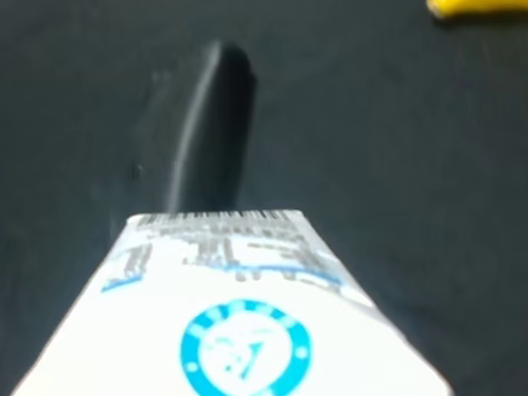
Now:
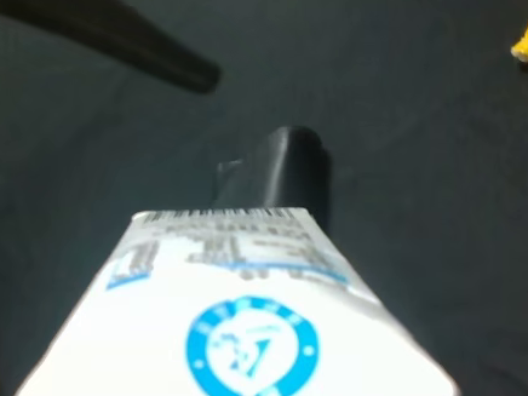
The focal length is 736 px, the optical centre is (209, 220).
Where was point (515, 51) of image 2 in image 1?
[431, 4]
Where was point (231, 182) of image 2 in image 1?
[163, 88]
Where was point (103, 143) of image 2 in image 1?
[46, 40]
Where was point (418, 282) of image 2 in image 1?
[314, 199]
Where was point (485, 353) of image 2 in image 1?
[360, 264]
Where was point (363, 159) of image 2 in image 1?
[286, 85]
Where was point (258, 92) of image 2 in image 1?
[201, 12]
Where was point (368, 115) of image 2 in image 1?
[297, 47]
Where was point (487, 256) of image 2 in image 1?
[377, 182]
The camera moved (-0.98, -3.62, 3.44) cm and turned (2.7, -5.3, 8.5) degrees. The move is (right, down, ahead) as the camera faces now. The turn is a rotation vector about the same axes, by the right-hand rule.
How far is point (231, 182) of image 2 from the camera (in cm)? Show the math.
In image 1: (163, 88)
Lens distortion: small
With the camera's turn undone = (163, 88) rotated by (-2.7, 5.3, -8.5) degrees = (215, 127)
Parallax in y = 127 - 182 = -55 px
Pixels from centre = 127 - 220 = -93 px
Depth = (focal length * move down - pixels from centre * move ahead) / parallax = (736 * (-3.62) - (-93) * 3.44) / (-55) = (-2664.32 - (-319.92)) / (-55) = -2344.4 / (-55) = 42.6 cm
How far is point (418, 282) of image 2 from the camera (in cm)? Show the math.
In image 1: (314, 199)
Lens distortion: small
With the camera's turn undone = (314, 199) rotated by (-2.7, 5.3, -8.5) degrees = (382, 213)
Parallax in y = 213 - 282 = -69 px
Pixels from centre = 213 - 220 = -7 px
Depth = (focal length * move down - pixels from centre * move ahead) / parallax = (736 * (-3.62) - (-7) * 3.44) / (-69) = (-2664.32 - (-24.08)) / (-69) = -2640.24 / (-69) = 38.3 cm
